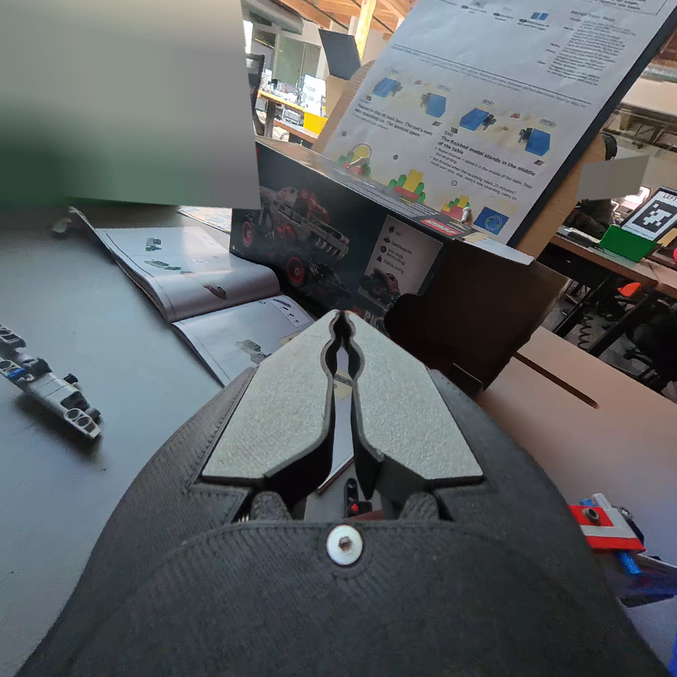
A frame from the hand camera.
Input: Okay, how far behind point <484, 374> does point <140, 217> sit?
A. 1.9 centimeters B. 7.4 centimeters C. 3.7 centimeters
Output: B
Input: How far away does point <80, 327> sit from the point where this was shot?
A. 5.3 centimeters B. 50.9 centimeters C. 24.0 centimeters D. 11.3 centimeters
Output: C
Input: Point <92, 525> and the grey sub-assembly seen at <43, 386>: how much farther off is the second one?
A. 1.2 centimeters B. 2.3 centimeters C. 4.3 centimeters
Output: B
